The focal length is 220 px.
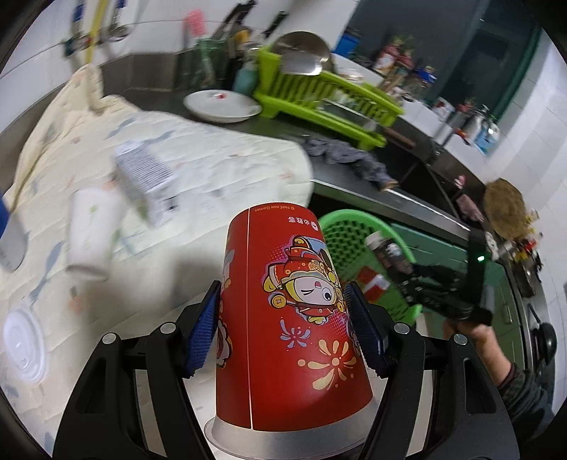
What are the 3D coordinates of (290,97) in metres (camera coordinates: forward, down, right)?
(0.476, -0.327, 0.013)

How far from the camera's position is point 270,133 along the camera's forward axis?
47.1 centimetres

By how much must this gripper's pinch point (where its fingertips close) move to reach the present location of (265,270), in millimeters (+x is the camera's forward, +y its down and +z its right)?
(-39, -17, -8)

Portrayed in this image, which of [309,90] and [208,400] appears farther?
[309,90]

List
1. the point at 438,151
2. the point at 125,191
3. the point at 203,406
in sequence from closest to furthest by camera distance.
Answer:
the point at 203,406
the point at 125,191
the point at 438,151

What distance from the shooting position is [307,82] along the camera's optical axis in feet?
1.443

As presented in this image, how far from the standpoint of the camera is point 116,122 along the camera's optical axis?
1.046ft

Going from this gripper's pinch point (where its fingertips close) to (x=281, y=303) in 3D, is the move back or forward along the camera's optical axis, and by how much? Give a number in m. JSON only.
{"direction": "back", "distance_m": 0.049}

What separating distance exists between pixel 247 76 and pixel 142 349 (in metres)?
0.653

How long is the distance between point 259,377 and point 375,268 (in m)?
0.496

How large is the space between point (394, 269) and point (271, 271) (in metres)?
0.262

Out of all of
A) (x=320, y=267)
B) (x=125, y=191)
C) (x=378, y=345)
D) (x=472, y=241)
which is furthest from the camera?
(x=125, y=191)

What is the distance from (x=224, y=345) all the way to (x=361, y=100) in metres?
0.584

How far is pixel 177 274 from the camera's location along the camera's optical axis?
21.1 centimetres

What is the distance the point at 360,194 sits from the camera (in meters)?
0.448

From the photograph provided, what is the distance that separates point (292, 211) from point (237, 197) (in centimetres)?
20.3

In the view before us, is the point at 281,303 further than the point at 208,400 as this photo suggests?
No

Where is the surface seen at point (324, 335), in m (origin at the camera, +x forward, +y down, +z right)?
(0.074, 0.040, 0.015)

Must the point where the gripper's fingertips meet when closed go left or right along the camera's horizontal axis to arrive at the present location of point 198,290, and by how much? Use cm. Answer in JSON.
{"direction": "left", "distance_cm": 9.0}

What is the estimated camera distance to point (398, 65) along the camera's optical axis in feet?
2.020

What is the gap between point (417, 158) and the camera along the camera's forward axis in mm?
861

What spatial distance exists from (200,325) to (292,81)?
1.766 ft

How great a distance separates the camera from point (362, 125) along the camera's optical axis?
1.690 ft

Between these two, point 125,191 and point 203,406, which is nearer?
point 203,406

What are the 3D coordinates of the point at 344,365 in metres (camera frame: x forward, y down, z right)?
(0.068, 0.051, 0.022)

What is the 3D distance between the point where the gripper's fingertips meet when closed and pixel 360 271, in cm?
38.3

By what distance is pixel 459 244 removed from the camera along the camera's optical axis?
23.96 inches
